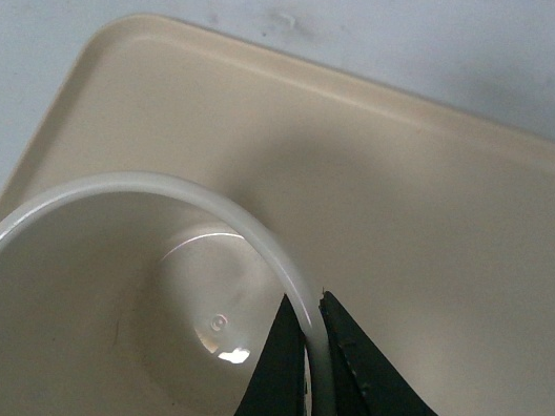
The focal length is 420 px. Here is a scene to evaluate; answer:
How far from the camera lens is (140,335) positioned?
160 mm

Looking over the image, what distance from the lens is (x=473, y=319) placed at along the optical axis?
0.187m

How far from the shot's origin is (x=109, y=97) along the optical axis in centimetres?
22.6

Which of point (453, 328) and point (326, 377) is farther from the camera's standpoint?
point (453, 328)

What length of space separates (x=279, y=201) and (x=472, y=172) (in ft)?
0.306

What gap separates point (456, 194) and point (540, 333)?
6.9 cm

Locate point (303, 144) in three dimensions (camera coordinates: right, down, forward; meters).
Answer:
(0.013, -0.032, 0.213)

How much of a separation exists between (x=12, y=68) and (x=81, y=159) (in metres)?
0.081

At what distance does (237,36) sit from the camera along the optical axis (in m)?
0.235

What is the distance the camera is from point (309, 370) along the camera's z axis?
0.084m

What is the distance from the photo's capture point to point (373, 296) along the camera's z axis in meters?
0.192

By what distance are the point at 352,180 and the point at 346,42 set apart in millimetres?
81

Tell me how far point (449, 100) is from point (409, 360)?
0.425ft

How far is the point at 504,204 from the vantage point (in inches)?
7.83

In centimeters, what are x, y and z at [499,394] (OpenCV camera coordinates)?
(9.4, 7.9, 18.0)

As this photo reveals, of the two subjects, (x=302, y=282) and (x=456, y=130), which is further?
(x=456, y=130)

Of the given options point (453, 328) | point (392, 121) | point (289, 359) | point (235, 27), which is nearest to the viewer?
point (289, 359)

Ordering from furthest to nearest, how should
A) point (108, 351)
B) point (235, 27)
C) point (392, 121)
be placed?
point (235, 27)
point (392, 121)
point (108, 351)

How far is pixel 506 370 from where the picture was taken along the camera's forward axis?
182 millimetres

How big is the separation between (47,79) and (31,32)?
1.48 inches

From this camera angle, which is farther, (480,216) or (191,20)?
(191,20)

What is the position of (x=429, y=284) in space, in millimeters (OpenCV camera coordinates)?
(68, 34, 192)

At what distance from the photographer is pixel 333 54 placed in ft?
0.749
